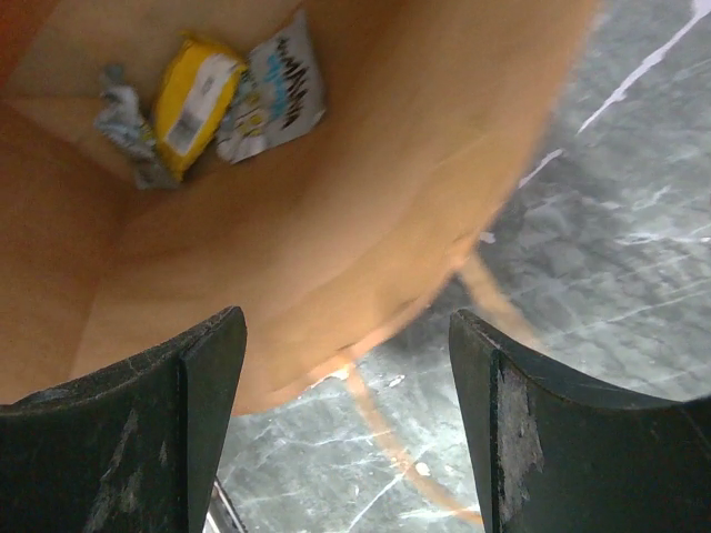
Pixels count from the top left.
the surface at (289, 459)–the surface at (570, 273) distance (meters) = 0.213
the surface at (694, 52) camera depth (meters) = 0.224
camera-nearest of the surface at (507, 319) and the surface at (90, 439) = surface at (90, 439)
